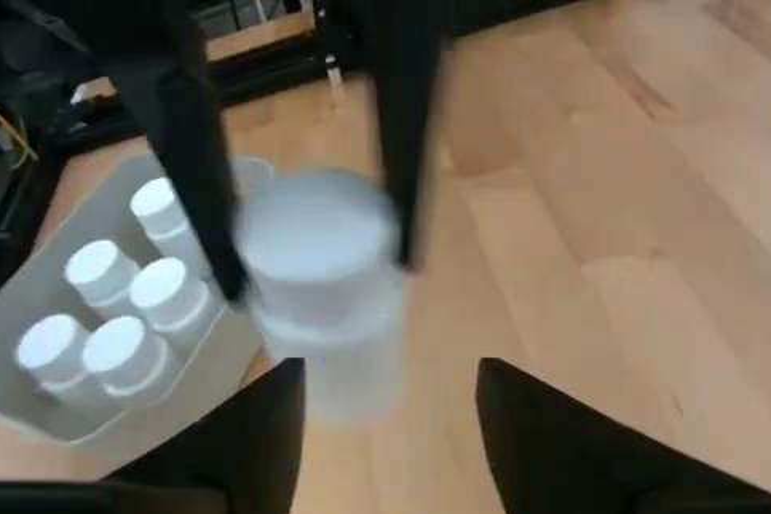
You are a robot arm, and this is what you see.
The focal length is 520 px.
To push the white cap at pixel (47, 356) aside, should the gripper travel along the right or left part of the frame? left
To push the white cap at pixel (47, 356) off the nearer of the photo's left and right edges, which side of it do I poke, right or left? right
